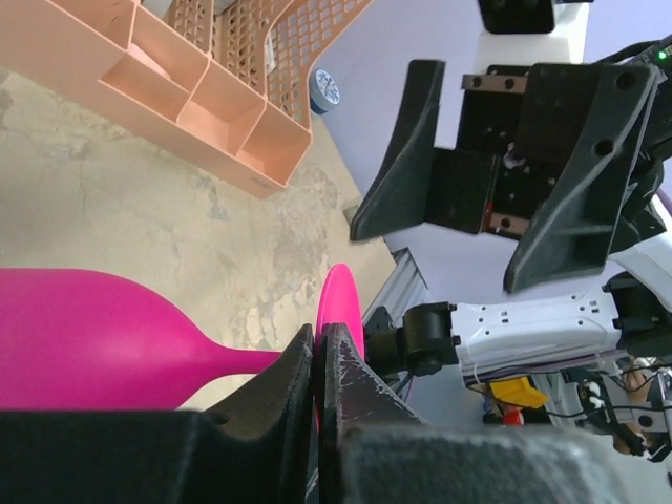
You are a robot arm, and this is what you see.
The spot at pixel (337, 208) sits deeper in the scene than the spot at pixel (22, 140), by 0.379 meters.
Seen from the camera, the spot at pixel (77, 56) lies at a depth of 0.381 meters.
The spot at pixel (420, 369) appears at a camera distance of 0.594 meters.
